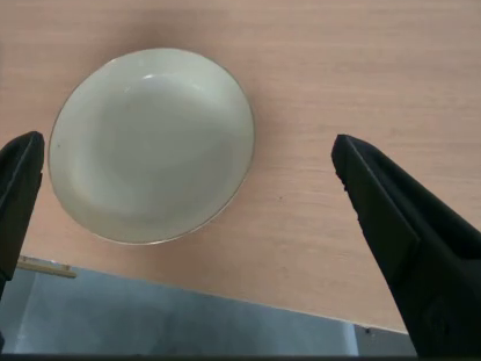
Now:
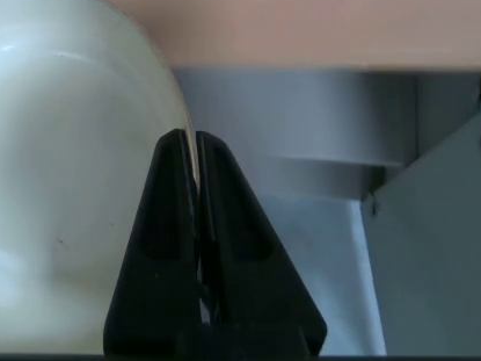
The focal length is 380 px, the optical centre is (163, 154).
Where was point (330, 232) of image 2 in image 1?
[321, 339]
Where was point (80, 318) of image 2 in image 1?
out of view
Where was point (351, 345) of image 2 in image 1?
out of view
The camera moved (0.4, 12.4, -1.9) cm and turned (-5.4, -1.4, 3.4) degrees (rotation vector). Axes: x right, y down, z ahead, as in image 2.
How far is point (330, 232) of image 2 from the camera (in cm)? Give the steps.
Same point in image 1: (321, 339)
Lens distortion: small
Corrected for the turn = (321, 339) rotated by (5.4, 1.4, -3.4) degrees = (335, 289)
Disparity in y = 289 - 232 = 57 px
Pixels from centre = 289 - 154 = 135 px
Depth = (focal length · move down - pixels from centre · move ahead) / disparity = (380 · 12.4 - 135 · (-1.9)) / 57 = (4712 - (-256.5)) / 57 = 4968.5 / 57 = 87.2 cm
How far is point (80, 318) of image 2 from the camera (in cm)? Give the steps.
Same point in image 1: out of view, so can't triangulate
Estimated depth ≈ 15.0 cm
